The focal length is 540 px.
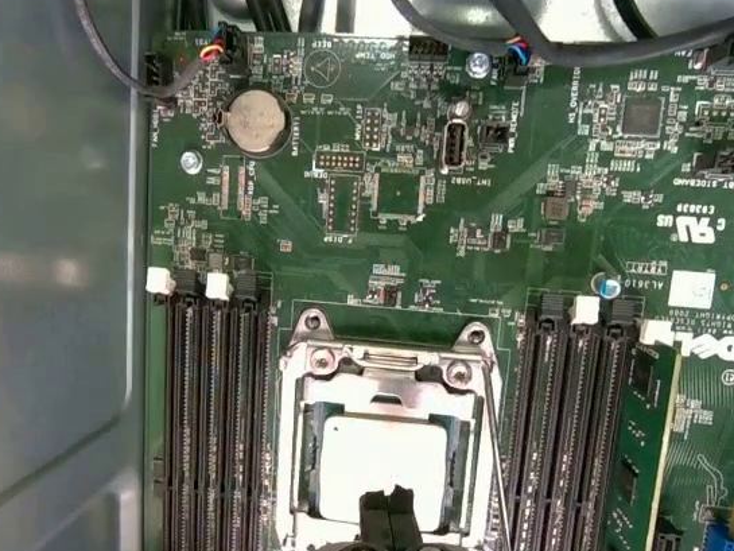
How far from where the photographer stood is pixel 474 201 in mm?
177

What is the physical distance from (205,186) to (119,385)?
0.076 metres

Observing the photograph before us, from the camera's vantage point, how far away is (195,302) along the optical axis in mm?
175

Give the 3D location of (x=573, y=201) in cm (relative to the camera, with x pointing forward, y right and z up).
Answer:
(17.5, 6.6, 2.4)

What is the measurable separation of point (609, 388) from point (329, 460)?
9.6 centimetres

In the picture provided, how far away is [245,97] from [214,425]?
116mm

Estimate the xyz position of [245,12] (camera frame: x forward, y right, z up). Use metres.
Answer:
(0.193, -0.044, 0.095)

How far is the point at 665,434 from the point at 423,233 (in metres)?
0.091

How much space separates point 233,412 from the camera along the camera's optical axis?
188 millimetres

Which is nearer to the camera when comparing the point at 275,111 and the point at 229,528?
the point at 275,111

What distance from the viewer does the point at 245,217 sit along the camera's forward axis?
184 mm

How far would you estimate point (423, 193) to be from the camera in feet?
0.585

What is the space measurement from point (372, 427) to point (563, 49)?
131 millimetres

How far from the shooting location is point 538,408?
18.0cm

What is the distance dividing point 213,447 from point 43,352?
0.074 metres

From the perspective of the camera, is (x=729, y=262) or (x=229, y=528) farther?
(x=229, y=528)

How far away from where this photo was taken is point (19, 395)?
0.437ft

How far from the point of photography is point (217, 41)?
16.0 centimetres

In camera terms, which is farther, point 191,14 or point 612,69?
point 191,14

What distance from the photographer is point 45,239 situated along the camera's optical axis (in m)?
0.140

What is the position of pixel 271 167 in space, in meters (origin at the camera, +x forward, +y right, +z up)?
(0.182, -0.033, 0.037)
